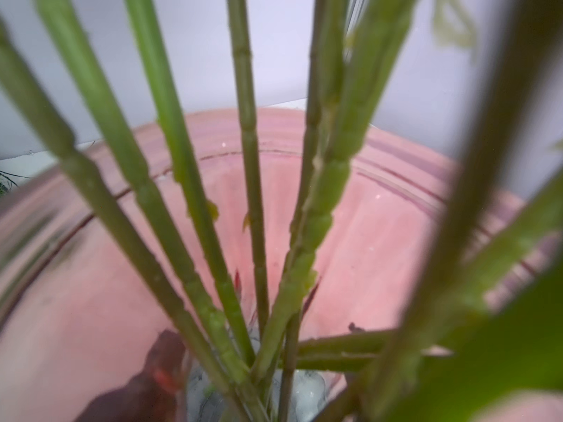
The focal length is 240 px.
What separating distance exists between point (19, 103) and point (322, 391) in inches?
9.71

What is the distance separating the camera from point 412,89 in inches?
23.69

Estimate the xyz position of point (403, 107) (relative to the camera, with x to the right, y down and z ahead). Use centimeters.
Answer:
(31.8, -25.6, 63.3)

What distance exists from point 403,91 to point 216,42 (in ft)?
1.547

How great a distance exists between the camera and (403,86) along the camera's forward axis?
2.016ft

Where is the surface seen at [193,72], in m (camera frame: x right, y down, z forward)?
(-0.169, -0.248, 0.442)

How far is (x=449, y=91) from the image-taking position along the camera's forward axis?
545 mm

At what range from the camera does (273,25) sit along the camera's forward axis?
1.576 ft

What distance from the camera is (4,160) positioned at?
320 mm

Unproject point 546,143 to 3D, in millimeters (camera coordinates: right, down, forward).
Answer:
(468, -112, 439)

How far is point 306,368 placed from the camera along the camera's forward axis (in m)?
0.078

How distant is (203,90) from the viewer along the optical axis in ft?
1.551

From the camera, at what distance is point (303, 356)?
0.254 feet

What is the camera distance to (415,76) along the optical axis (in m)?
0.588
